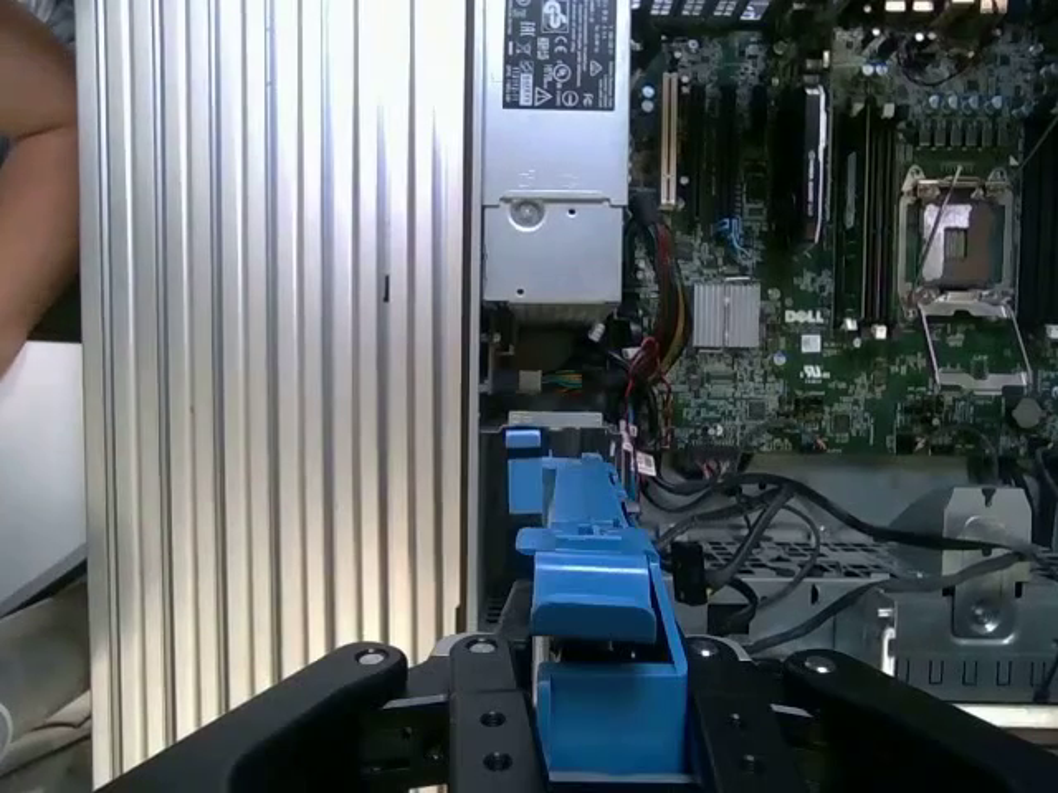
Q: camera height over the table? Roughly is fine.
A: The lens's height over the table is 455 millimeters.
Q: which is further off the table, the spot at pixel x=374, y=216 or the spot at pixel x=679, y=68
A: The one that's higher is the spot at pixel x=679, y=68.
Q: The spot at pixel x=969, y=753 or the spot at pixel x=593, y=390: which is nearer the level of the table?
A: Of the spot at pixel x=969, y=753 and the spot at pixel x=593, y=390, the spot at pixel x=593, y=390 is lower.
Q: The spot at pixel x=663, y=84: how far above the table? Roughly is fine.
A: Relative to the table, the height of the spot at pixel x=663, y=84 is 32 millimeters.
